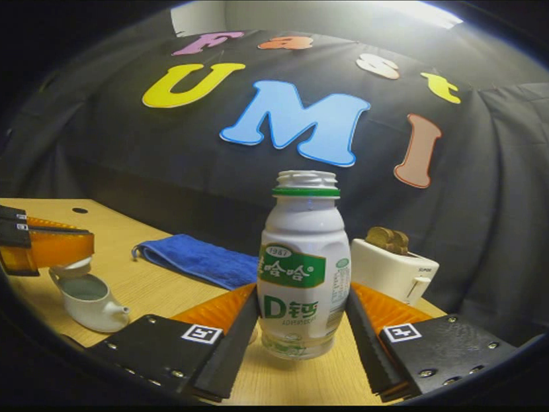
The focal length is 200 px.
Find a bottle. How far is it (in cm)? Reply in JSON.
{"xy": [303, 255], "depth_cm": 10.1}
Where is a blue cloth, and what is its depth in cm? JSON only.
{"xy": [186, 255], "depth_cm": 31.4}
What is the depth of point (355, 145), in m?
0.479
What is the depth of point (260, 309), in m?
0.124
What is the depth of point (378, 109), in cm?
46.2
